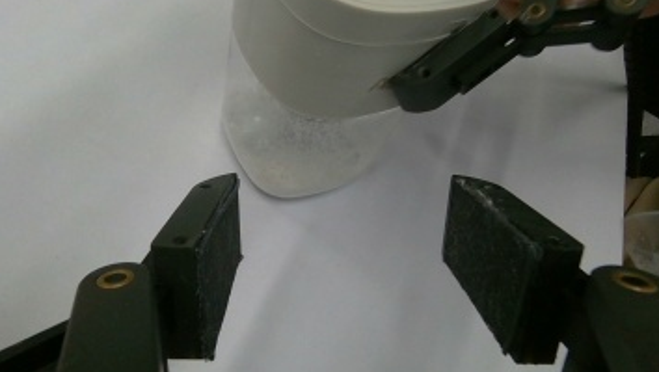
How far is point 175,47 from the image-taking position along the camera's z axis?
23.1cm

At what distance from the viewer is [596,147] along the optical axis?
0.297 metres

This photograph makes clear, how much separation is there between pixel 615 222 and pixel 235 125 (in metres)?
0.240

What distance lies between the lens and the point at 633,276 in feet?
0.231

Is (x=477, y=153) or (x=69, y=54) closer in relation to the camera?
(x=69, y=54)

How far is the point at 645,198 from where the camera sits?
0.355m

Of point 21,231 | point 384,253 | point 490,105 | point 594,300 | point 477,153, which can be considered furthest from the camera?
point 490,105

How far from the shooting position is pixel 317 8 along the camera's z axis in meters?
0.137

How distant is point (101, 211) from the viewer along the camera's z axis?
17.0cm

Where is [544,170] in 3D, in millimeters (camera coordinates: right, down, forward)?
(137, -10, 267)

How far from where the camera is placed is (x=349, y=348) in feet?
0.564

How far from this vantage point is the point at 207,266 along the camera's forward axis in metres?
0.076

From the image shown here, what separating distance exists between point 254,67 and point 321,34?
0.043m

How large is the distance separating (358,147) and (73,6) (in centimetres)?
18.4

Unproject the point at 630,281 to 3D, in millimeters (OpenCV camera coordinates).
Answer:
(50, 16, 70)

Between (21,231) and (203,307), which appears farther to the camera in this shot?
(21,231)

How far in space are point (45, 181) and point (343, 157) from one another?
0.144 meters

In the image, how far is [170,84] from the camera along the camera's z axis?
0.711ft

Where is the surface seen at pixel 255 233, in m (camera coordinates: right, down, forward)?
(-0.035, 0.022, 0.187)

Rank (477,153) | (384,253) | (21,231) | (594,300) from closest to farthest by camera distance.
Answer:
(594,300)
(21,231)
(384,253)
(477,153)

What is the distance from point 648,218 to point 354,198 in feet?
0.637

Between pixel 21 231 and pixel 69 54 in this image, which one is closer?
pixel 21 231

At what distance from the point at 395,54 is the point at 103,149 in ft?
0.459
